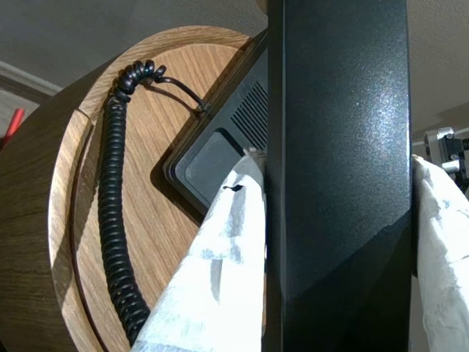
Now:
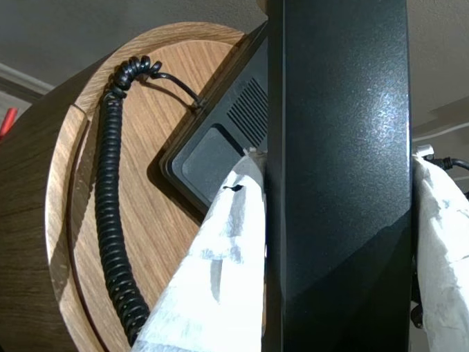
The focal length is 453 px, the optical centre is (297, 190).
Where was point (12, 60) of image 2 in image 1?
[20, 61]
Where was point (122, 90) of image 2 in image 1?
[126, 94]
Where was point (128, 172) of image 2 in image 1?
[131, 176]
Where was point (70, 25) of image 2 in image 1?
[76, 27]
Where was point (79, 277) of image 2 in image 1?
[82, 282]
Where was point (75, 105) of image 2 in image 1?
[79, 110]
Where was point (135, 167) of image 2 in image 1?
[138, 171]
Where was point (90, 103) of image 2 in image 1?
[94, 107]
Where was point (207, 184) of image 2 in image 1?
[210, 189]
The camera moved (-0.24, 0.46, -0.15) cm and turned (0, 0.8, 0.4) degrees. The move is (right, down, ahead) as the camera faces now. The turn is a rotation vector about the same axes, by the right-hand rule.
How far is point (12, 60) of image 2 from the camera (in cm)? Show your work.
In image 1: (20, 61)
Lens distortion: small
Without the rotation = (20, 61) rotated by (0, -0.8, -0.4) degrees = (10, 62)
Disparity in x = 10 - 12 = -2 px, too small to triangulate
Depth by eye ~ 72.7 cm
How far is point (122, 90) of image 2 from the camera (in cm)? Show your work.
In image 1: (126, 94)
Lens distortion: small
Without the rotation = (126, 94) rotated by (0, -0.8, -0.4) degrees = (118, 95)
Disparity in y = 95 - 90 = 5 px, too small to triangulate
Depth by eye ~ 36.2 cm
